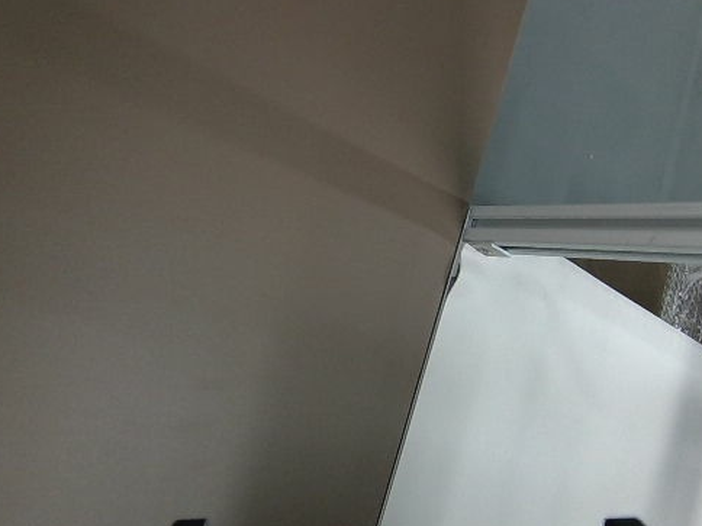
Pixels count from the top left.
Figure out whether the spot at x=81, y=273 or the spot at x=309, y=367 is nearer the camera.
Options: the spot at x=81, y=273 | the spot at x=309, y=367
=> the spot at x=81, y=273
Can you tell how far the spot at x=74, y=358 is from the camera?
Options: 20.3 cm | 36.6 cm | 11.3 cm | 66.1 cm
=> 36.6 cm
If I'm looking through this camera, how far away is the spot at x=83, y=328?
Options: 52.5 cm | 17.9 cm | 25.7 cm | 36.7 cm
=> 36.7 cm
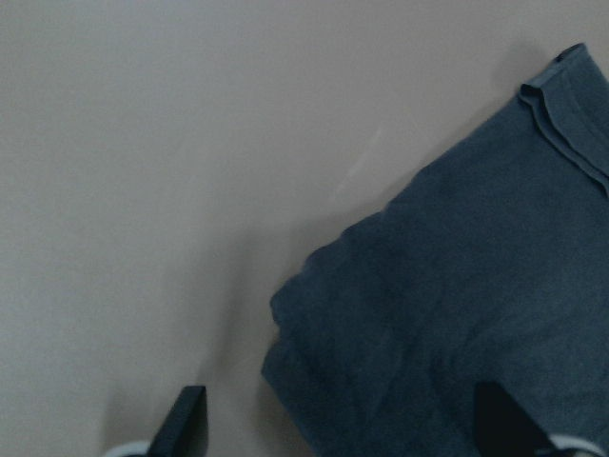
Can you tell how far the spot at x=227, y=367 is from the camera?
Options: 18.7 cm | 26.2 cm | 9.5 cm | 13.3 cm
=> 18.7 cm
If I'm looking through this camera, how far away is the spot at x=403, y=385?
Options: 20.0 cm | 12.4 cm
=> 20.0 cm
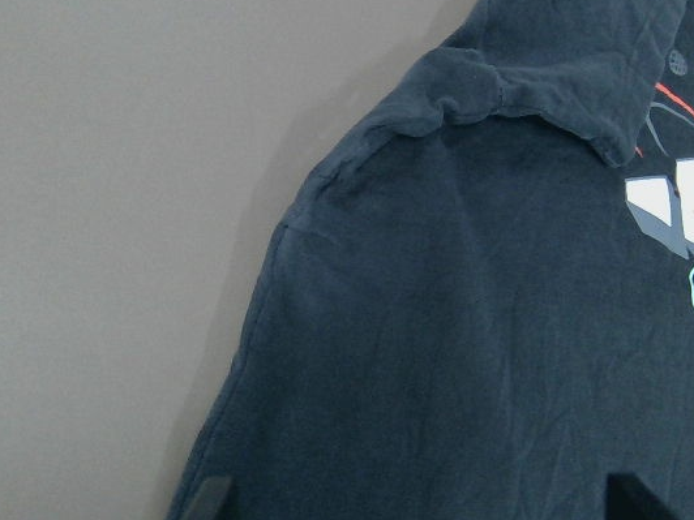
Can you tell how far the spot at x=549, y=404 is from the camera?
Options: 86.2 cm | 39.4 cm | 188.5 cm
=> 39.4 cm
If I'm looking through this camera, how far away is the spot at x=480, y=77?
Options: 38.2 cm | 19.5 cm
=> 38.2 cm
